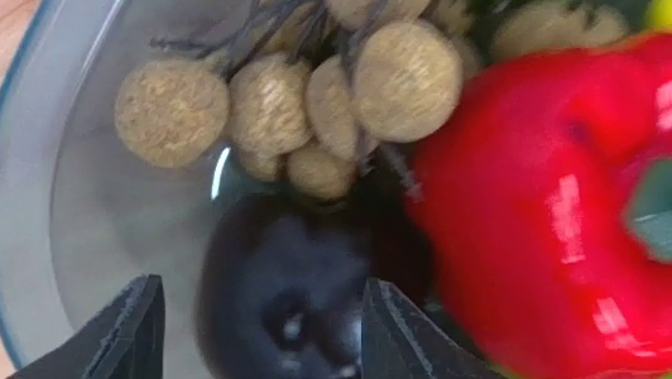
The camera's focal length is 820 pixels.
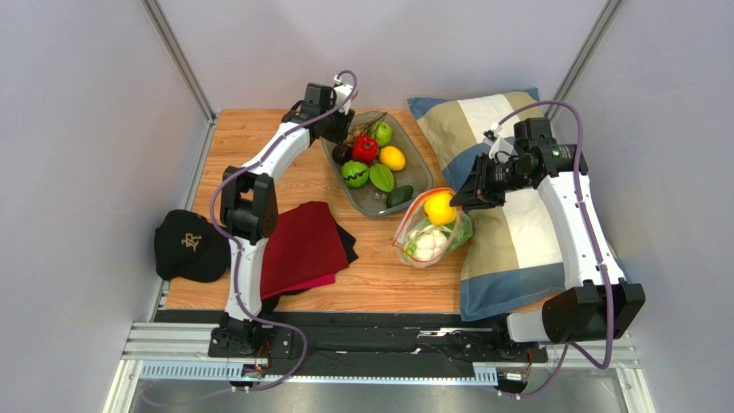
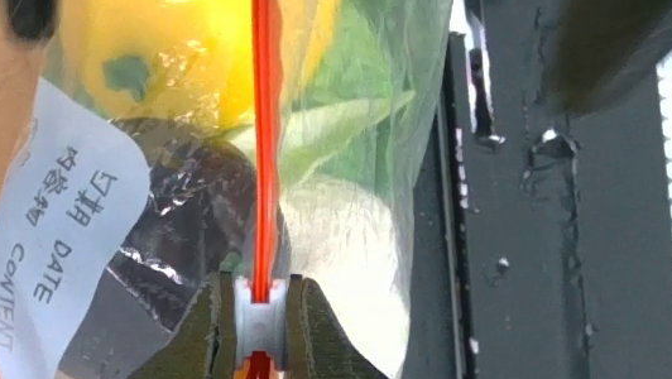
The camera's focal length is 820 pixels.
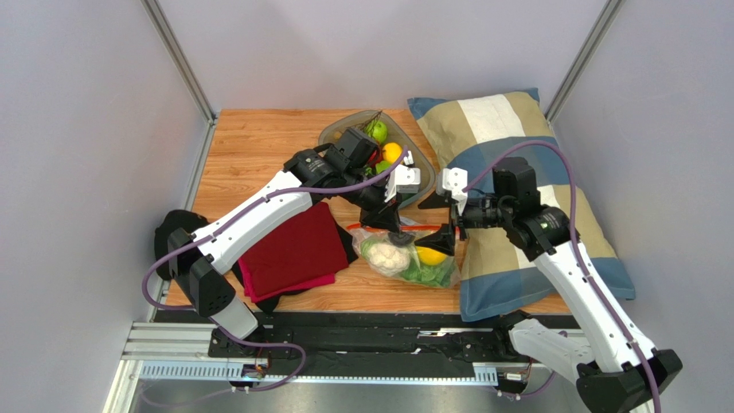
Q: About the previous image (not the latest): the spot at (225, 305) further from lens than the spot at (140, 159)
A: no
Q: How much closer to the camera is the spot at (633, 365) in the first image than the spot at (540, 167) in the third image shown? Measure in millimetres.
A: 267 mm
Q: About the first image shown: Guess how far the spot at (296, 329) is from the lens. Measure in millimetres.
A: around 192 mm
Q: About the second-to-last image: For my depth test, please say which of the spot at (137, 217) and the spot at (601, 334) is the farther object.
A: the spot at (601, 334)
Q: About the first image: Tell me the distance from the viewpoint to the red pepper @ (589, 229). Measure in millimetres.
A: around 159 mm
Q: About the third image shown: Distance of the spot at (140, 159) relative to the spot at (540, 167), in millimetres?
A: around 312 mm
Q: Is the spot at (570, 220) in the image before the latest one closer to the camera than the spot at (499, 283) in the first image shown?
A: no
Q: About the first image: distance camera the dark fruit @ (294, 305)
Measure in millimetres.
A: around 192 mm
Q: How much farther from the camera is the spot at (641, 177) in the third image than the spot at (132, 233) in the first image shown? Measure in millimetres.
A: 188 mm
